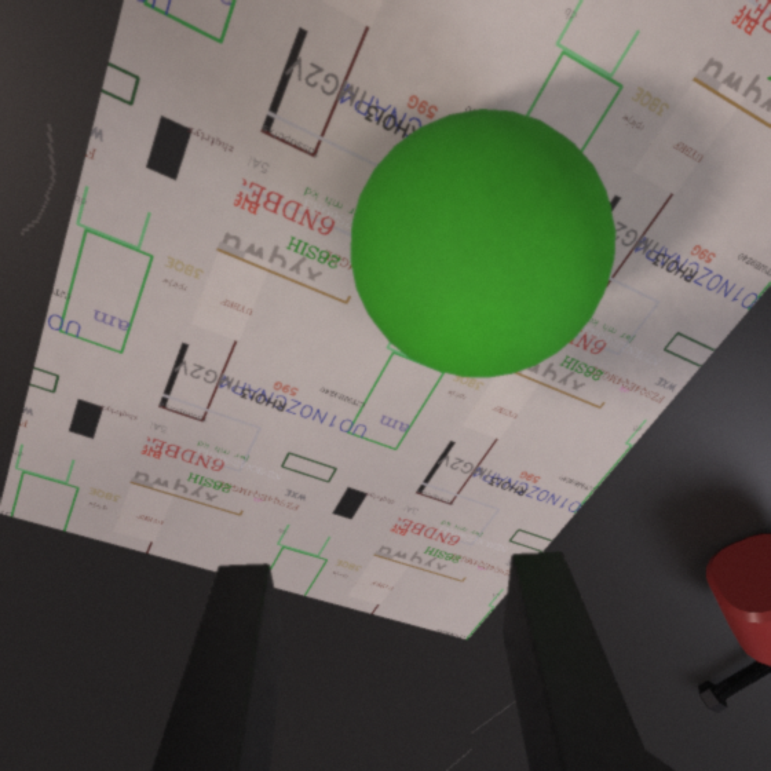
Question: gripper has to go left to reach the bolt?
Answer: no

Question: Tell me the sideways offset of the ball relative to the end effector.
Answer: right by 1.3 centimeters

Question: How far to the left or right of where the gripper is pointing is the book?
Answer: left by 2.5 centimeters

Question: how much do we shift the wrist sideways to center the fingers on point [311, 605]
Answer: left by 2.3 centimeters

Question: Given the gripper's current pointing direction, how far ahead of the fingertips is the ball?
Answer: 2.3 centimeters

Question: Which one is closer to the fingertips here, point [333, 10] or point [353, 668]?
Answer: point [333, 10]

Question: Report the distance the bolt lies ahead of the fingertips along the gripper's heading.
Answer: 7.8 centimeters

